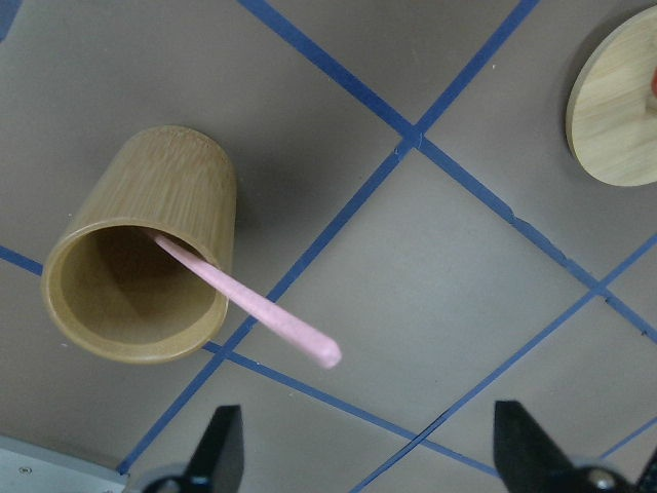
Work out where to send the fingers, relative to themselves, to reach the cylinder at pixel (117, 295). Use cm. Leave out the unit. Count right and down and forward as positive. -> (-13.0, -2.2, 10.6)
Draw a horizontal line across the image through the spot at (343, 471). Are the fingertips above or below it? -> above
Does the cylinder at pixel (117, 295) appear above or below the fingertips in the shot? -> above
